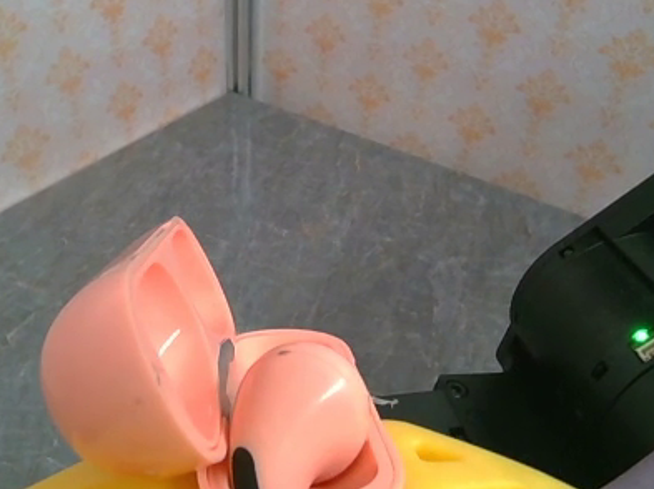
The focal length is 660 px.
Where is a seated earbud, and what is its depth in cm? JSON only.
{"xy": [302, 408], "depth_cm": 6.4}
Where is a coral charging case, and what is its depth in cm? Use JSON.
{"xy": [130, 350], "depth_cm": 5.5}
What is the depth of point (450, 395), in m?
0.204
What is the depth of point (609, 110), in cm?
68.1
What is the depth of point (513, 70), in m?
0.721
